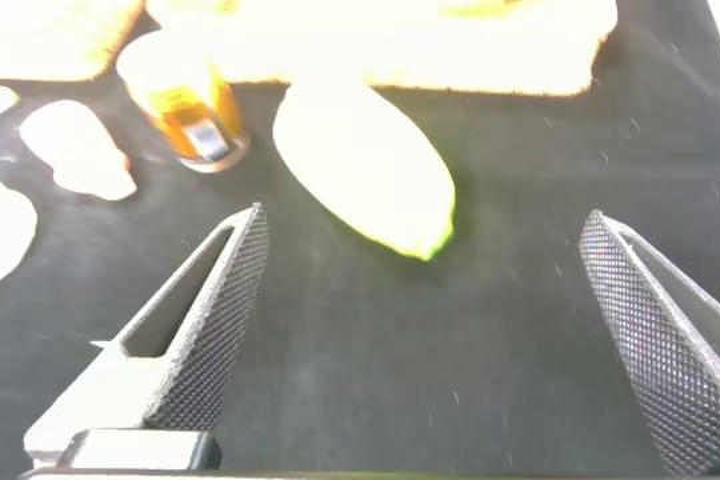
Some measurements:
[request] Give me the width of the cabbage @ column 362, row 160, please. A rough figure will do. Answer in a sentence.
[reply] The real-world width of the cabbage @ column 362, row 160 is close to 0.09m.
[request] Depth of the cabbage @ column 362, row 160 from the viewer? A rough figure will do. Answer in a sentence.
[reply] Measured from the camera, the cabbage @ column 362, row 160 is 0.30m away.
